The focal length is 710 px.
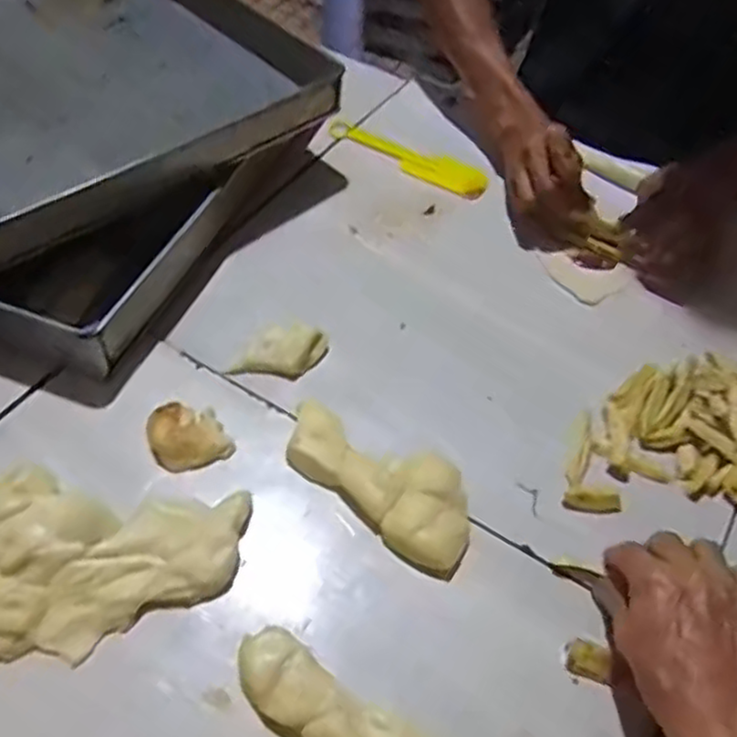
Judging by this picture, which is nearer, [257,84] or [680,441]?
[680,441]

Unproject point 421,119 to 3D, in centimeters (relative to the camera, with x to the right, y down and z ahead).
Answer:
(6.7, -31.3, 90.0)

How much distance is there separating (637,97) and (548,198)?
0.251 metres

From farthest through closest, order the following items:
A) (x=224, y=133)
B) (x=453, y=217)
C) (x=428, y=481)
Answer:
(x=453, y=217)
(x=224, y=133)
(x=428, y=481)

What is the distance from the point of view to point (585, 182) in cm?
69.1

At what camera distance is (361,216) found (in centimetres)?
72.5

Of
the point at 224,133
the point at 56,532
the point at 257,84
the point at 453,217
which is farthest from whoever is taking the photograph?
the point at 257,84

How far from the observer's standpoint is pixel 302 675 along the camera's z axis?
42.9 cm

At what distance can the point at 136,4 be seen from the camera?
0.807 m

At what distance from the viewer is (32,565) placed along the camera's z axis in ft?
1.500

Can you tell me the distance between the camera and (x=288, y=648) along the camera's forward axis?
435 millimetres

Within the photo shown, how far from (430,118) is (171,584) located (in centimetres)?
66.2

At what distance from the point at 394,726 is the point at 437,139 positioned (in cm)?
70.1

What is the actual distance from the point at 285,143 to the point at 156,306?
0.197 metres

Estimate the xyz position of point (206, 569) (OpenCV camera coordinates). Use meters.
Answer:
(-0.108, 0.134, 0.477)

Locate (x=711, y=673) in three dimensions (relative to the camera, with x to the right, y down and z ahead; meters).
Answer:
(0.178, 0.159, 0.372)

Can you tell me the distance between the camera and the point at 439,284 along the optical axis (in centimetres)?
68.3

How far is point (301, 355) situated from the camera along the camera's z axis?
1.946 ft

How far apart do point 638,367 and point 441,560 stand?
249mm

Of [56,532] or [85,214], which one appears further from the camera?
[85,214]

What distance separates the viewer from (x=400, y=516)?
1.667 feet

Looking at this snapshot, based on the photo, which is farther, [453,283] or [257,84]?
[257,84]

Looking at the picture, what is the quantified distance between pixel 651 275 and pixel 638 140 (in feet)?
0.762
